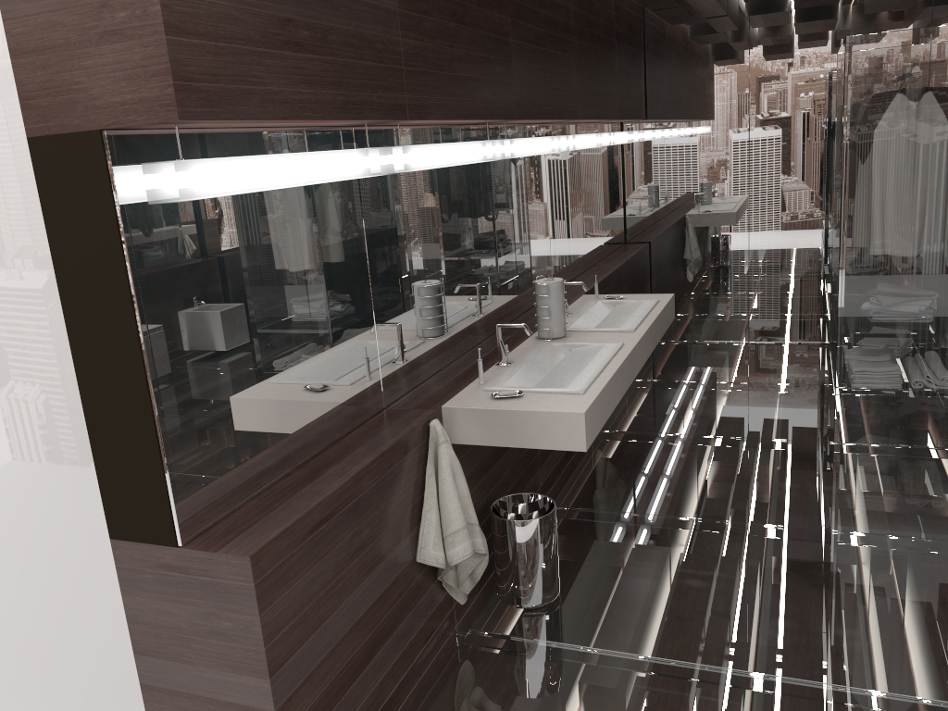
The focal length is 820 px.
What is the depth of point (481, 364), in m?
2.932
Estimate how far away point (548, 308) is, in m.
3.484
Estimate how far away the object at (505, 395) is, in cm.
278.0
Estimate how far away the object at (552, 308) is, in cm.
354.6
